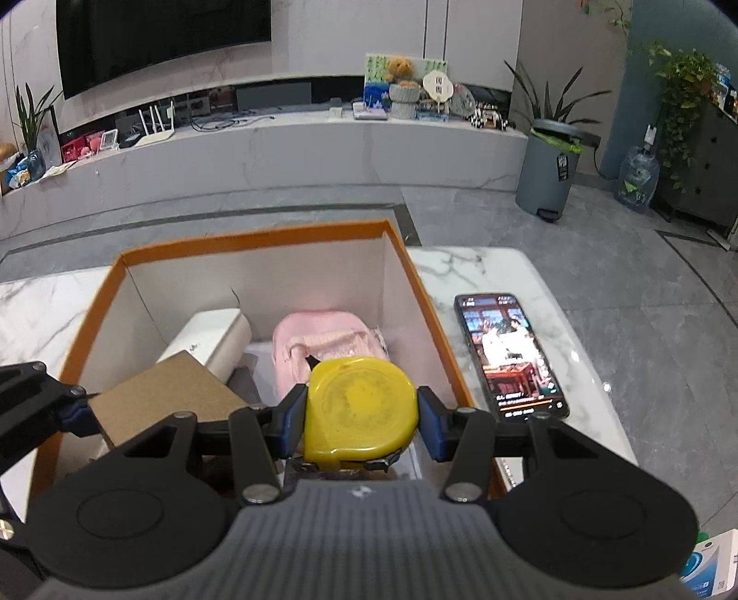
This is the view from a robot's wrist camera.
The distance between the lens and the point at <230, 225> is 1.23 m.
From where the picture was taken, the yellow tape measure @ <362, 410> is about 0.12 m away.
Looking through the camera, the point at <547, 93> is about 1.27 m away.
The distance of the point at <547, 93> from the yellow tape measure @ <362, 410> is about 1.83 m.
